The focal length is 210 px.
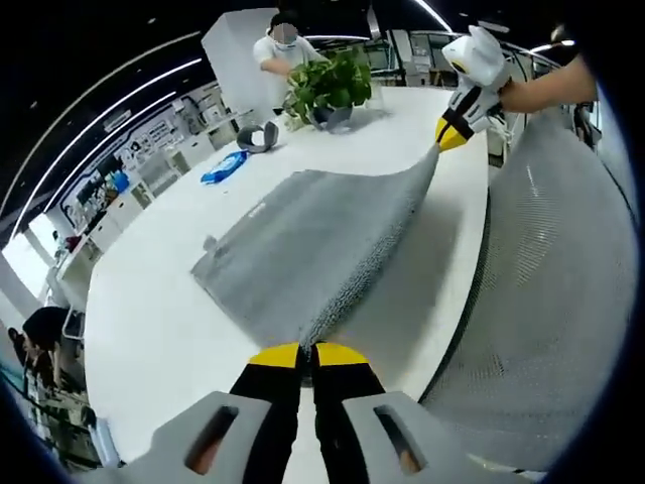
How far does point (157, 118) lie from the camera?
381.7cm

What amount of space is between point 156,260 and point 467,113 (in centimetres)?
69.2

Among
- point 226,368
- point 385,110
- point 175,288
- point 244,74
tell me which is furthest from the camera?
point 244,74

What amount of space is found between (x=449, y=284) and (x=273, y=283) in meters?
0.225

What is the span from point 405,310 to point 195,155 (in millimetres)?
2899

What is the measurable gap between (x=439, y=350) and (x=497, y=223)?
0.224 m

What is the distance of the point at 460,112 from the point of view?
0.678 ft

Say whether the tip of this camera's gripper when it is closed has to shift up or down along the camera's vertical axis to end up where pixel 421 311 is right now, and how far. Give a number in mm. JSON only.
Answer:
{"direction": "down", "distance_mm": 22}

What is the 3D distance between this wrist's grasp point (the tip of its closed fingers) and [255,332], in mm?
144

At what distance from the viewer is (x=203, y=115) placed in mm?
2797

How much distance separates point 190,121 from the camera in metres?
2.602

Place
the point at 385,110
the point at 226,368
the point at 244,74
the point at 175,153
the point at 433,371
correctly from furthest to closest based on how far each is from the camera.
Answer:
the point at 244,74, the point at 175,153, the point at 385,110, the point at 226,368, the point at 433,371

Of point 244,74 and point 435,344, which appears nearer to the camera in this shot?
point 435,344

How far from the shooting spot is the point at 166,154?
6.614 feet

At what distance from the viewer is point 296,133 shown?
76.8 cm

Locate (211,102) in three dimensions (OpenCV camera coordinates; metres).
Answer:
(-2.953, -4.054, 4.496)

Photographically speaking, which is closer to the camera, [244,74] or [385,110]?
[385,110]

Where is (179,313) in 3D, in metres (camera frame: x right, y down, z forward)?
(-0.229, 0.114, 0.296)

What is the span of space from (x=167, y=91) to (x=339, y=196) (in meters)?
6.621

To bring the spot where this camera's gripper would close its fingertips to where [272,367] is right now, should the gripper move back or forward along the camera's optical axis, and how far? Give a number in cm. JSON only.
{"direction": "back", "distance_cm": 4.5}

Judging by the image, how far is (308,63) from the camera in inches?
21.98

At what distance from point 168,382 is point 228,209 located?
396mm

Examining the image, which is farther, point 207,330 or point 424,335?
point 207,330

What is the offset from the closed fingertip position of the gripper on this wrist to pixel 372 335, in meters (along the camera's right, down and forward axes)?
(0.063, 0.044, 0.082)

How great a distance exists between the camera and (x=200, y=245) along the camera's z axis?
41.1 cm

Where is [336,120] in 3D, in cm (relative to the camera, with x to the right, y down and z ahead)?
(6.6, -40.3, 60.2)

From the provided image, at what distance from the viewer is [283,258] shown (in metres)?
0.303
